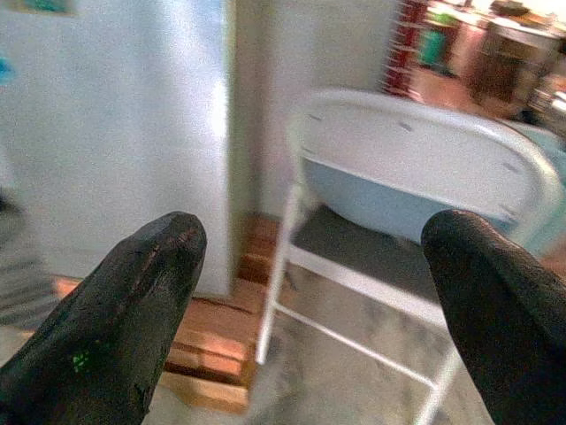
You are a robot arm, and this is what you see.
What's the range from the camera to the spot at (508,173)? Give it in cm. Leave out the unit. -> 46.4
what is distance between the spot at (204,138) and the spot at (27,412)
Give it in cm. Leave out the unit. -> 54.3
Taking depth into account, what's the distance between the spot at (419,332) and the spot at (508,173)? Give it in cm. Leave out the unit. -> 78.5
need distance the spot at (345,397) to the spot at (319,264)
Give it in cm. Leave out the unit. -> 39.9
Find the depth of the spot at (204,138). Give it in cm. Leave out the unit. -> 60.2
Which one is less deep in the scene, the spot at (345,397) or the spot at (27,412)? -> spot at (27,412)
